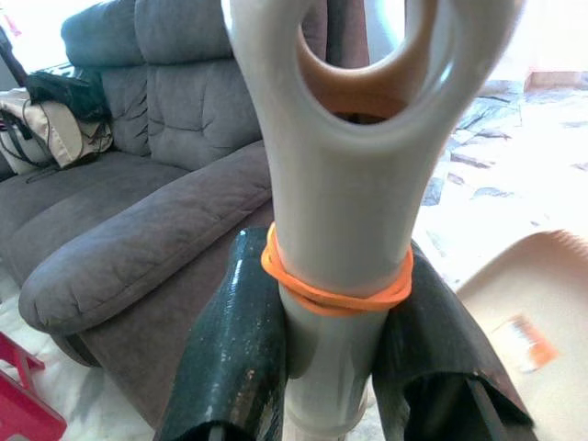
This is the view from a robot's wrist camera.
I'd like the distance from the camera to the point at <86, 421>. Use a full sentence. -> The camera sees the point at <86, 421> at a depth of 97.1 cm.
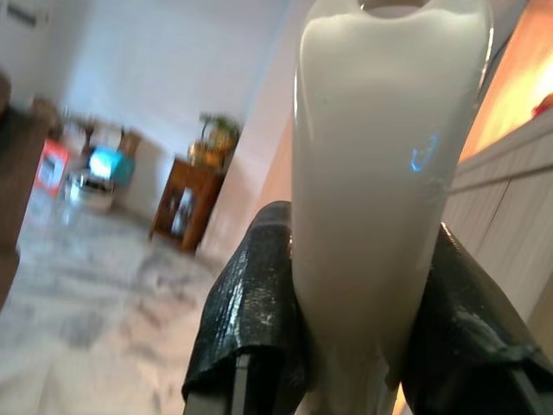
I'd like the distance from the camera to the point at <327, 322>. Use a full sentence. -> The camera sees the point at <327, 322> at a depth of 5.9 cm.
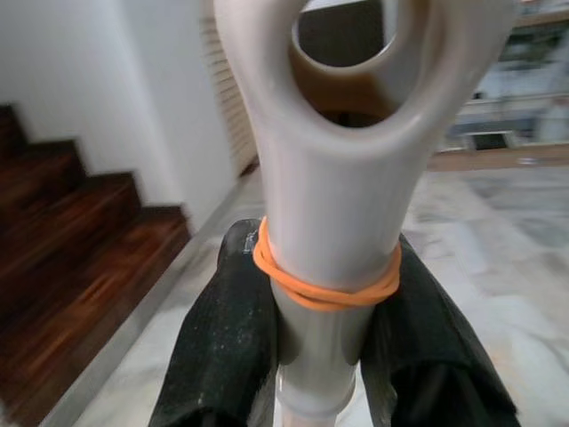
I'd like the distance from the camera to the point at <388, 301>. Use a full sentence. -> The camera sees the point at <388, 301> at a depth of 6.9 cm.
